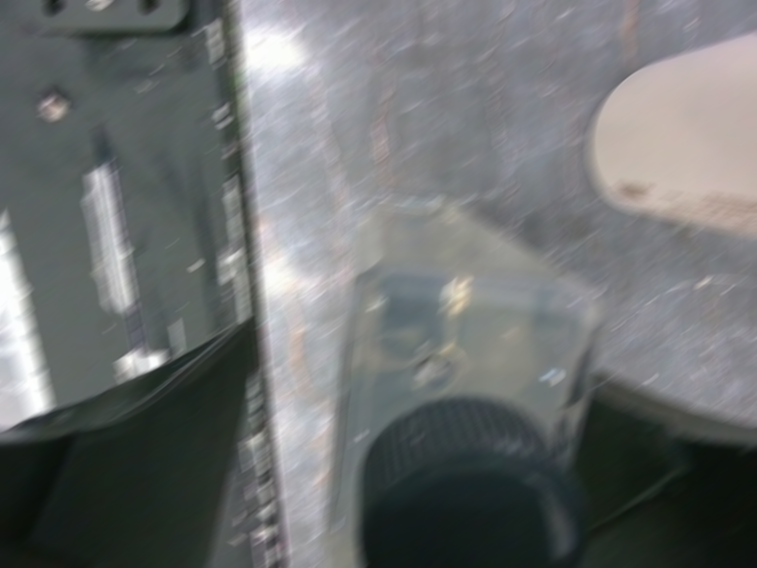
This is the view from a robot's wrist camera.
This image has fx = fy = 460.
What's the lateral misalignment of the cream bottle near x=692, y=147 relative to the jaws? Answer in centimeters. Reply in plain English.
It's 10.8cm right.
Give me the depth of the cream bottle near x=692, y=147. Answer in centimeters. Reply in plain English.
Close to 15.3cm.
